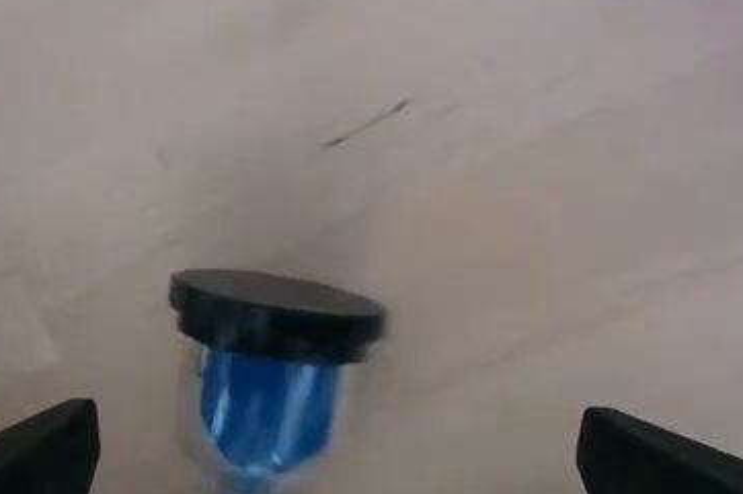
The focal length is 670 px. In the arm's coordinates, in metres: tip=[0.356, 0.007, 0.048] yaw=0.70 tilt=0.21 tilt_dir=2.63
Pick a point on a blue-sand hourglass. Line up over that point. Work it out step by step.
Blue-sand hourglass: pixel (282, 331)
Where the gripper would land: (332, 390)
Error right in the image ~ -0.010 m
Error up in the image ~ 0.014 m
Image right, in the arm's axes = (cos(yaw), sin(yaw)) = (cos(0.70), sin(0.70)) = (0.765, 0.644)
Image up, in the arm's axes = (-sin(yaw), cos(yaw)) = (-0.644, 0.765)
Move = error right * image right + error up * image up = -0.010 * (0.765, 0.644) + 0.014 * (-0.644, 0.765) = (-0.017, 0.004) m
New position = tip + move = (0.356, 0.007) + (-0.017, 0.004) = (0.339, 0.011) m
Length of the move = sqrt((-0.017)**2 + 0.004**2) = 0.017 m
Lined up to begin with (within 0.02 m)? 0.017 < 0.02, so yes
